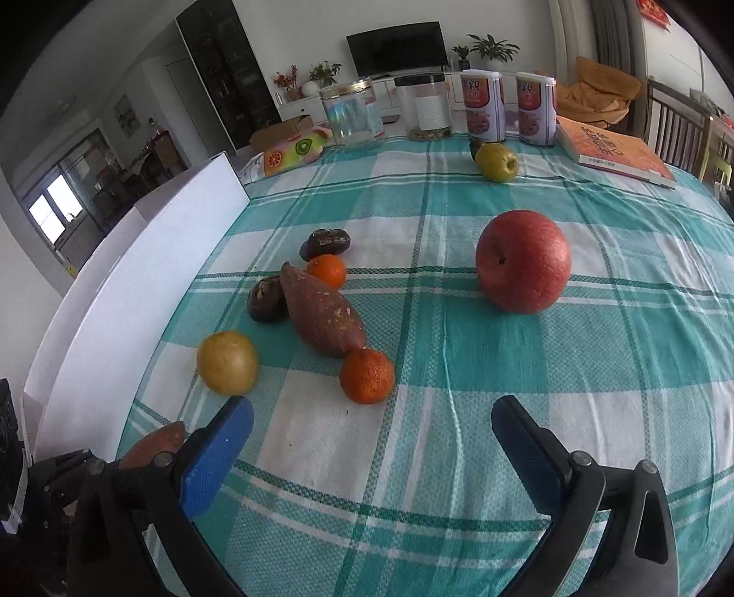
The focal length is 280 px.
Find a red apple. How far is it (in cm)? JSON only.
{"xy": [523, 253], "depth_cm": 13.9}
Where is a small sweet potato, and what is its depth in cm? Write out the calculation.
Pixel: (322, 316)
Edges: (296, 329), (339, 292)
Span in the image = sqrt((339 - 296)^2 + (329 - 292)^2) = 57 px
Actual span: about 3.9 cm
Depth = focal length * actual span / span in the image = 280 * 3.9 / 57 = 19.2 cm
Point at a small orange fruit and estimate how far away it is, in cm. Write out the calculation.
Pixel: (368, 372)
Edges: (358, 402), (376, 350)
Span in the image = sqrt((376 - 358)^2 + (402 - 350)^2) = 55 px
Actual span: about 3.2 cm
Depth = focal length * actual span / span in the image = 280 * 3.2 / 55 = 16.3 cm
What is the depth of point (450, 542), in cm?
10.7
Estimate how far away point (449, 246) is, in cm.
23.2
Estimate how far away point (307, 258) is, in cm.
23.9
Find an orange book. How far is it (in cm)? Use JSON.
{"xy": [582, 142], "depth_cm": 27.2}
